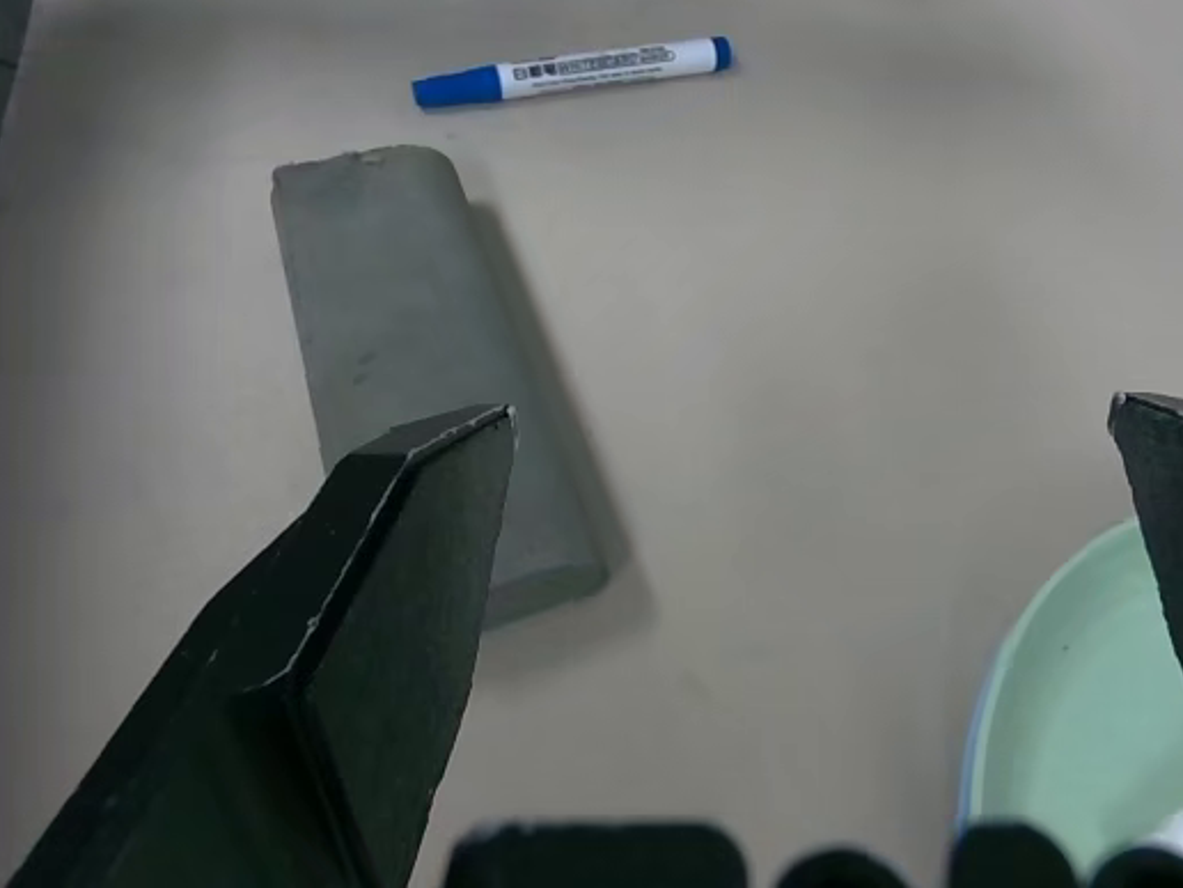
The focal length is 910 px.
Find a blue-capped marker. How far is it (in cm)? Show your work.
Pixel: (698, 56)
Endpoints: (413, 94), (729, 50)
Size in the image = √((729 − 413)² + (94 − 50)²) = 319 px
Real size ≈ 11.5 cm
Depth = focal length × real size / size in the image = 910 × 11.5 / 319 = 32.8 cm
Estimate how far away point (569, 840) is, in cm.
5.0
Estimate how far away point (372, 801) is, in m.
0.067
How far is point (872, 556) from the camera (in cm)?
23.4
